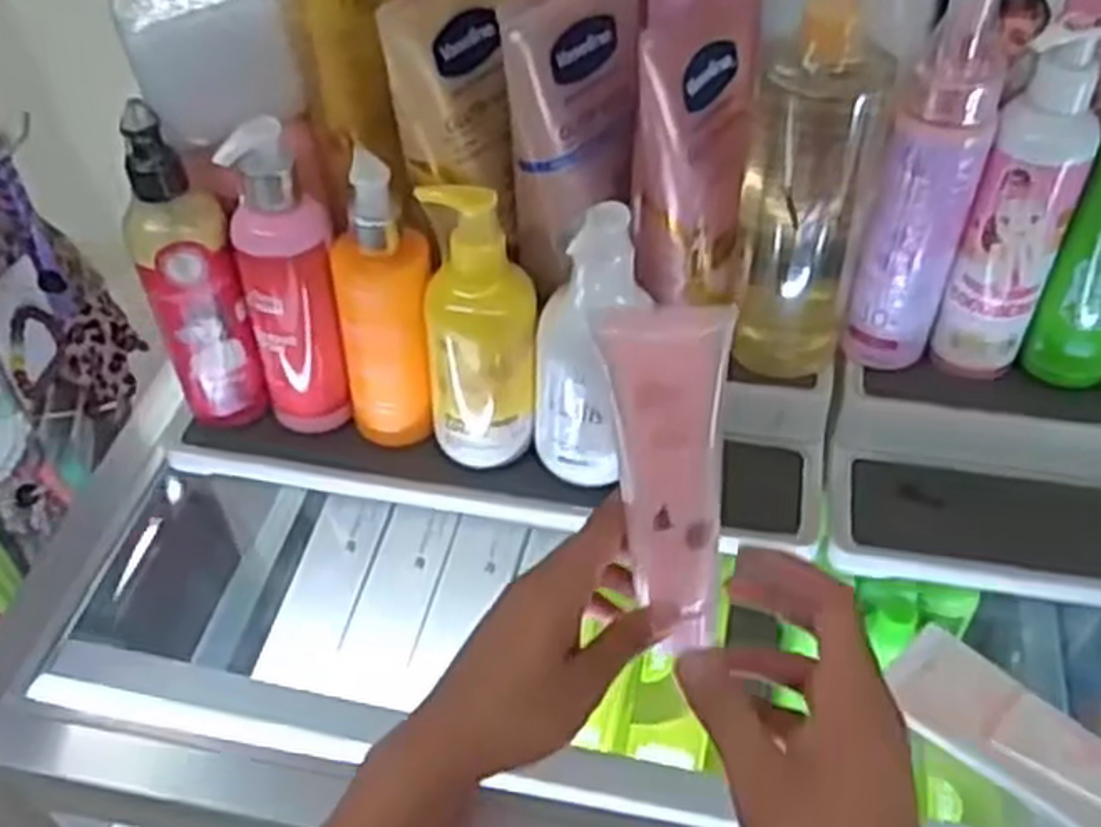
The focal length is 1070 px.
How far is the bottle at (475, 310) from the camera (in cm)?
54.4
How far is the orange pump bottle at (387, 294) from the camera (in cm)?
55.6
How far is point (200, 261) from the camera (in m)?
0.541
